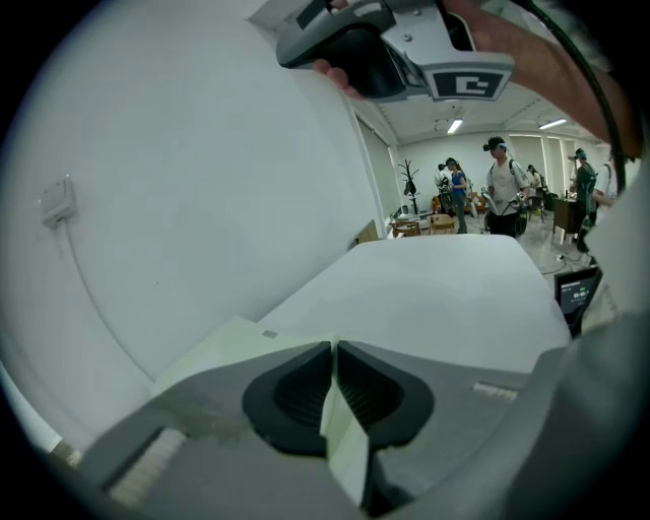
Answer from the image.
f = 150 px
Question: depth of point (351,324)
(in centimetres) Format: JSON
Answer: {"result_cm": 29.5}

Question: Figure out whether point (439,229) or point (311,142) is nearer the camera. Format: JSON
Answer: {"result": "point (311,142)"}

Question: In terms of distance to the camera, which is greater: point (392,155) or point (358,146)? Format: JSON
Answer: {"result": "point (392,155)"}

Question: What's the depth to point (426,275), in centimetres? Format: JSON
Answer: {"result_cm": 35.0}

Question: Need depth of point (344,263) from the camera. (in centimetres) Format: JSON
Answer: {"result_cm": 58.1}

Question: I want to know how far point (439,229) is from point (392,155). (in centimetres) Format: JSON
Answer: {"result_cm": 220.4}

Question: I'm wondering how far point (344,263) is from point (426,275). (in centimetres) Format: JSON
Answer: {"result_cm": 29.7}

